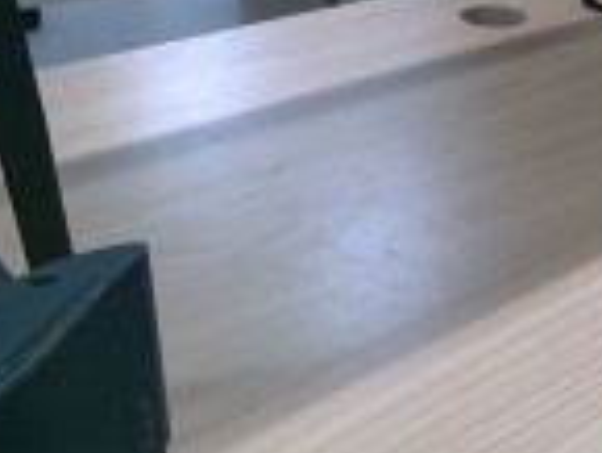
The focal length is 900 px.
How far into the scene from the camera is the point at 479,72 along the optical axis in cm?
60.1

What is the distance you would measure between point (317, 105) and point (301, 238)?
0.519 ft

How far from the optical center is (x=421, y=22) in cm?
70.1

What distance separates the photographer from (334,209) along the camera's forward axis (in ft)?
1.481

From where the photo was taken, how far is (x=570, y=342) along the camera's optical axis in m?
0.342

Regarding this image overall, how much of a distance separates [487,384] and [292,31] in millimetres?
426

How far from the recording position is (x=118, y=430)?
9.2 centimetres

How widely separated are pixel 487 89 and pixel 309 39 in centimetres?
15.6

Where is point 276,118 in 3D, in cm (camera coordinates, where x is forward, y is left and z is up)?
(55.1, 1.2, 6.4)

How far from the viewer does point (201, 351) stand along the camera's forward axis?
361 mm

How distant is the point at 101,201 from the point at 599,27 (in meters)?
0.406

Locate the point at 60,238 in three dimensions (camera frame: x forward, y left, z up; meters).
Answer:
(0.302, 0.073, -0.004)

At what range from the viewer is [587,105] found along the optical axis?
540mm

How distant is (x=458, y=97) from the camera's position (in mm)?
565

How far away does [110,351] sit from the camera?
0.295 ft

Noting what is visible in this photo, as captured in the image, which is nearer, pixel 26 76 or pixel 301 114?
pixel 26 76

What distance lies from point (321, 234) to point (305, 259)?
23mm

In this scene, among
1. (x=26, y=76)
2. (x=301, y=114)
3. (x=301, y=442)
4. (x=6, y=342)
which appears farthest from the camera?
(x=301, y=114)

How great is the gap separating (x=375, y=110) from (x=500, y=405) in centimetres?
27.6

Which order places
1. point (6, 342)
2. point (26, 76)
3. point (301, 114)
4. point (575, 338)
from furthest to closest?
point (301, 114), point (575, 338), point (26, 76), point (6, 342)

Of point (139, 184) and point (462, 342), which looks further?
point (139, 184)

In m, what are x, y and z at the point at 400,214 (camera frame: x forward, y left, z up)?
(0.441, -0.050, 0.006)
